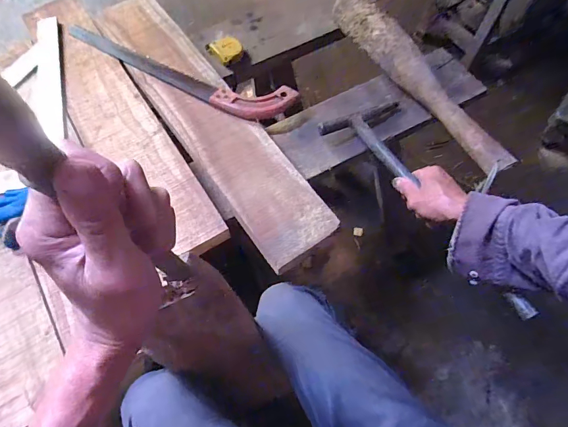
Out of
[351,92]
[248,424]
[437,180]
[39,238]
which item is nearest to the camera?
[39,238]

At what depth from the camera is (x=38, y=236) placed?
185mm

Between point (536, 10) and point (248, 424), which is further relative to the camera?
point (536, 10)

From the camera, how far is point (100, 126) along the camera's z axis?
0.662 m

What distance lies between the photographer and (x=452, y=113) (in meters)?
0.668

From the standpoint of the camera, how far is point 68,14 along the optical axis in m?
0.819

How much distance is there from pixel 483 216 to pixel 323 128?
0.297 metres

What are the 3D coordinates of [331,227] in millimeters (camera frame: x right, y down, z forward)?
(70, 21, 567)

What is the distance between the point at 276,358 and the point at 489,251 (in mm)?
311

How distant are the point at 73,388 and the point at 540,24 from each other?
1.385m

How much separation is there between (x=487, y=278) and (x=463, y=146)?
0.809ft

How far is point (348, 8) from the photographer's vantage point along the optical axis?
0.786 metres

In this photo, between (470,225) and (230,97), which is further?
(230,97)

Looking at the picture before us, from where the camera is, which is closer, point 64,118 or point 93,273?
point 93,273

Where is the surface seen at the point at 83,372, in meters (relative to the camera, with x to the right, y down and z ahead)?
(-0.119, 0.094, 0.212)

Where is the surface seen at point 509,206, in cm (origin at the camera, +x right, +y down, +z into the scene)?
(27.3, -0.7, 46.9)

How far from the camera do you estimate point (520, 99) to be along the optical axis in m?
1.239

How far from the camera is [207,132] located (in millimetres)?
654

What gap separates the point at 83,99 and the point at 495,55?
4.159 ft

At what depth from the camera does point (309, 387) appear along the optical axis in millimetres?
493

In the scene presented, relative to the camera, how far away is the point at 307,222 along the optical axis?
0.573 meters

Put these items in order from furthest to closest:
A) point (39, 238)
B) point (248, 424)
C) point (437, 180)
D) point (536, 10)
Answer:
point (536, 10), point (437, 180), point (248, 424), point (39, 238)

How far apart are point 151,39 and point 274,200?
0.456 m
